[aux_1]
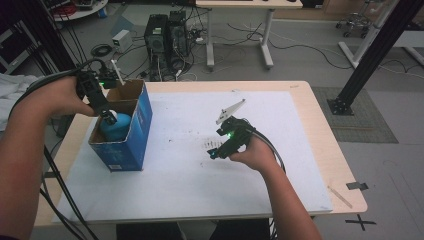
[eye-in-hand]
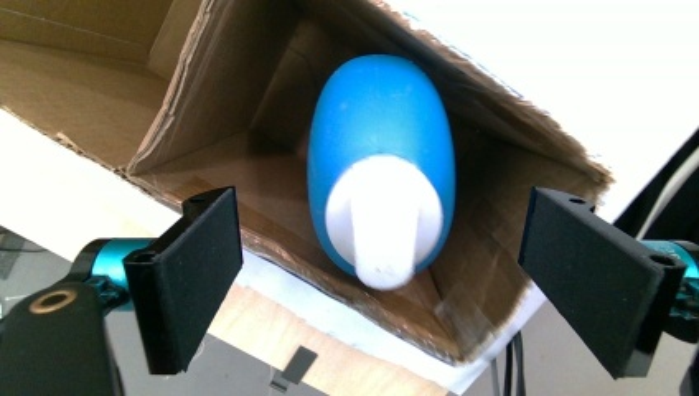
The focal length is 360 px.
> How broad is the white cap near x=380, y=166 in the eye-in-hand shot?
3.3 cm
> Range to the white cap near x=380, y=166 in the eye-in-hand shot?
9.7 cm
